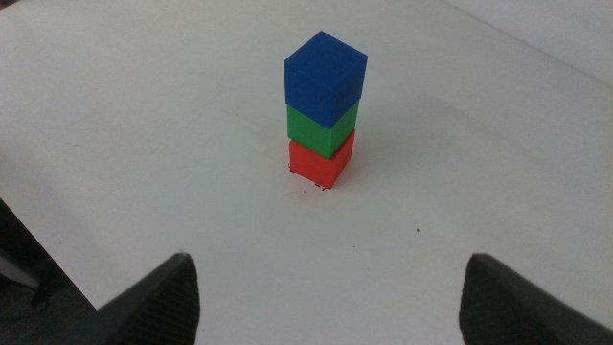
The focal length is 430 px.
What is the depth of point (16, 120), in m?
0.509
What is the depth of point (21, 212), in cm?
44.7
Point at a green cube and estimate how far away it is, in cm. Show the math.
Location: (322, 139)
Endpoints: (288, 133), (354, 129)
Span in pixels = sqrt((354 - 288)^2 + (133 - 129)^2) = 66 px
Real span ≈ 6.5 cm
Depth = focal length * real span / span in pixels = 430 * 6.5 / 66 = 42.3 cm
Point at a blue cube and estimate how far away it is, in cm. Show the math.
Location: (324, 67)
Endpoints: (302, 112), (344, 43)
Span in pixels = sqrt((344 - 302)^2 + (112 - 43)^2) = 81 px
Real span ≈ 6.6 cm
Depth = focal length * real span / span in pixels = 430 * 6.6 / 81 = 35.0 cm
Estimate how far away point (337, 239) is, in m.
0.436
